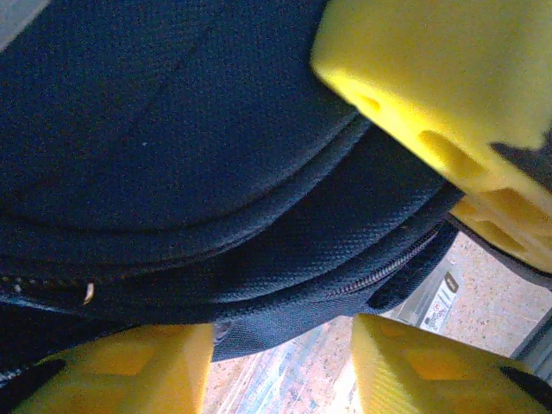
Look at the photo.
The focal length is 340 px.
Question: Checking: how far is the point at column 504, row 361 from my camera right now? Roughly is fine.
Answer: 64 millimeters

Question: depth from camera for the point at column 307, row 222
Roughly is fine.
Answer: 69 millimeters

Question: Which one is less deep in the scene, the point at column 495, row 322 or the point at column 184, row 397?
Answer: The point at column 184, row 397

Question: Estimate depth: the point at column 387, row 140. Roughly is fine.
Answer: 67 millimeters

